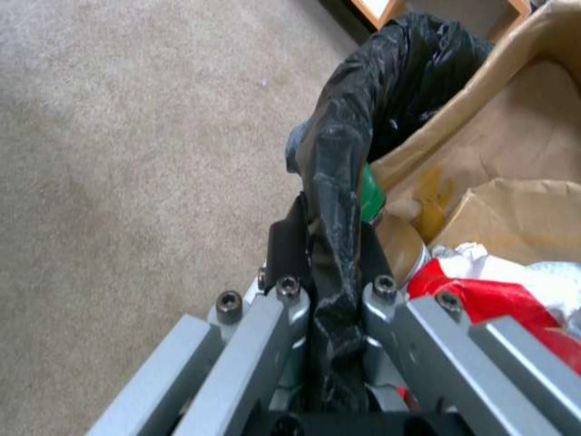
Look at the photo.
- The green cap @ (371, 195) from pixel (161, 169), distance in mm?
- Around 488 mm.
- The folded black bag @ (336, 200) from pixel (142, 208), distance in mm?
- Around 478 mm.
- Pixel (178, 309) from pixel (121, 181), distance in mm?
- Around 193 mm.
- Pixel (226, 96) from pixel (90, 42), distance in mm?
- Around 276 mm.
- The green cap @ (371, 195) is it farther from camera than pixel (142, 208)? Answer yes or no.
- No.
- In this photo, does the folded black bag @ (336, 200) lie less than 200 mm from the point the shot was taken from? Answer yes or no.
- Yes.
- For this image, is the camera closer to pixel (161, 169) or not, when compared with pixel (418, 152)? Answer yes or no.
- No.
